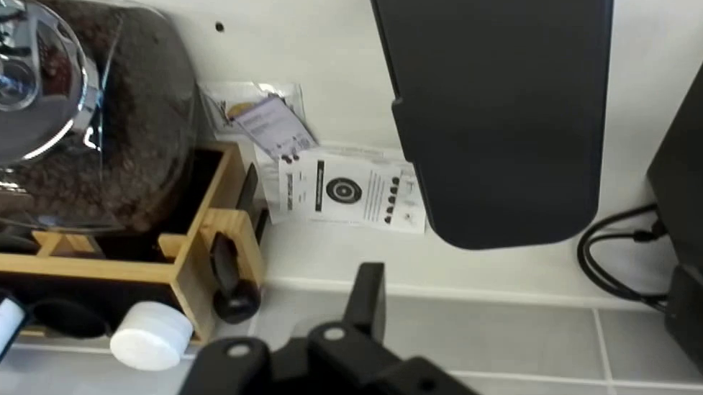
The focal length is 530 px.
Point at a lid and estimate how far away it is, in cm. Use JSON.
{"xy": [30, 78], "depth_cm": 38.4}
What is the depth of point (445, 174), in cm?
35.9
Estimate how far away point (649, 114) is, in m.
0.551
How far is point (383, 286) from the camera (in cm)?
14.6
